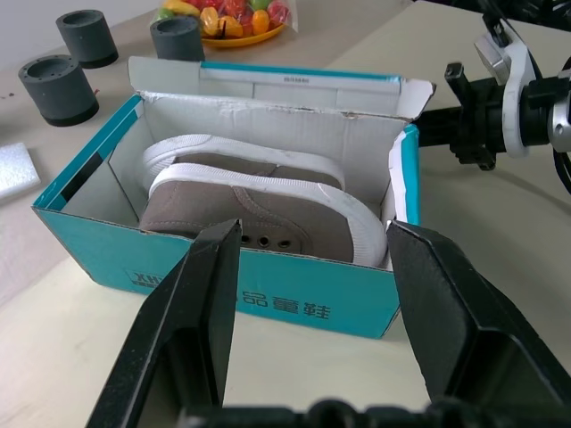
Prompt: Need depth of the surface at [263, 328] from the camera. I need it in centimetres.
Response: 22.1 cm.

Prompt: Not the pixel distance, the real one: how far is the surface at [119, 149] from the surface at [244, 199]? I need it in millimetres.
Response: 100 mm.

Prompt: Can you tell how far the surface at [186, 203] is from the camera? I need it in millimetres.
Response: 198 mm.

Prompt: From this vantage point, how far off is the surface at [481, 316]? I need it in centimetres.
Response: 6.1 cm.

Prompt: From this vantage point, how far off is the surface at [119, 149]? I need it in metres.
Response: 0.229 m.

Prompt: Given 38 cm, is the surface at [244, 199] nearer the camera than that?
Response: Yes.

